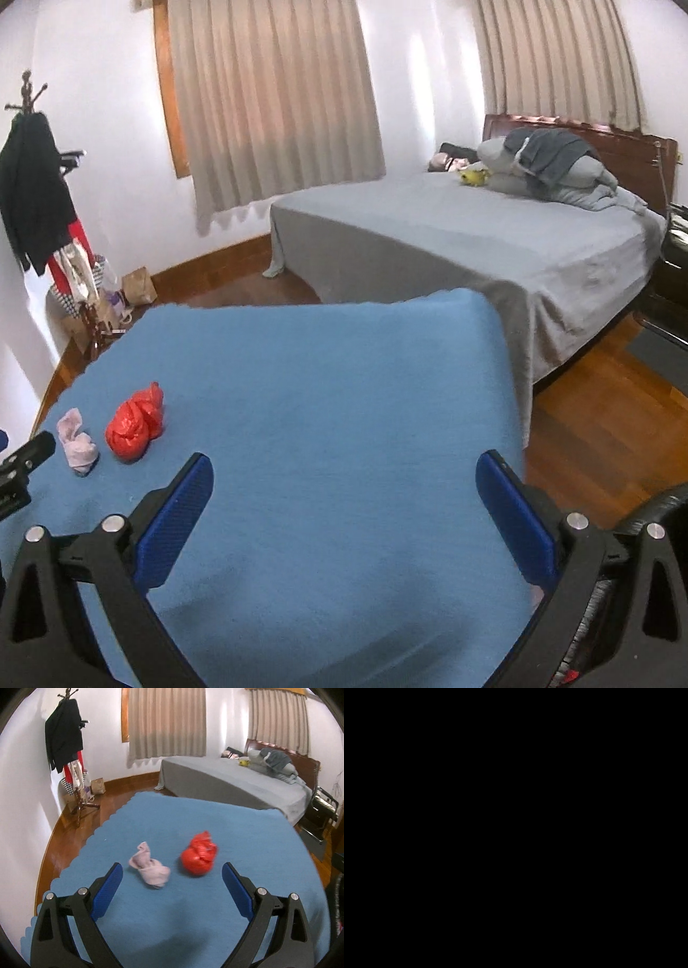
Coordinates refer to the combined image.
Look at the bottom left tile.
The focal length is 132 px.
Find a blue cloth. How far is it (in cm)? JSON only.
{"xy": [193, 826], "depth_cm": 33.1}
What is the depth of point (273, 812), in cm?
41.6
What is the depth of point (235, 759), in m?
2.094
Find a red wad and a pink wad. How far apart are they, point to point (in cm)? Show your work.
Red wad: at (199, 857), depth ≈ 20.2 cm
Pink wad: at (149, 865), depth ≈ 19.8 cm
Offset across the image ≈ 8.0 cm
Depth offset = 20.2 − 19.8 = 0.4 cm
Distance = √(offset across the image² + depth offset²) = √(8.0² + 0.4²) = 8.0 cm
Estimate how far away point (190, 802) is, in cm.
43.7
